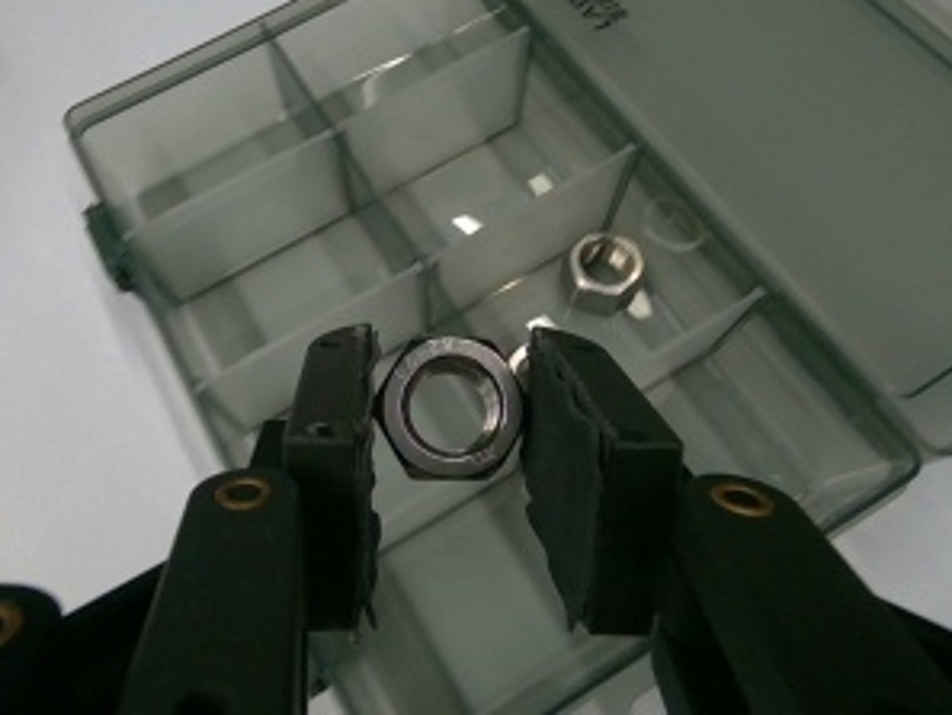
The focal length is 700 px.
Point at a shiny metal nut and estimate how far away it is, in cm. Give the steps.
Pixel: (604, 254)
Opposite edges: (605, 235), (605, 312)
Size in pixels = 312 - 235 = 77 px
Real size ≈ 2.3 cm
Distance = focal length * real size / size in pixels = 700 * 2.3 / 77 = 20.9 cm
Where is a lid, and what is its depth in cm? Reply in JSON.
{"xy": [860, 152], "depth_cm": 21.6}
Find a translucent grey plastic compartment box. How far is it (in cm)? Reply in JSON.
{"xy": [508, 97], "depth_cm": 21.9}
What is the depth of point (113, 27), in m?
0.27
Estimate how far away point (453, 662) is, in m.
0.17
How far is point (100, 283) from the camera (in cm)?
22.9
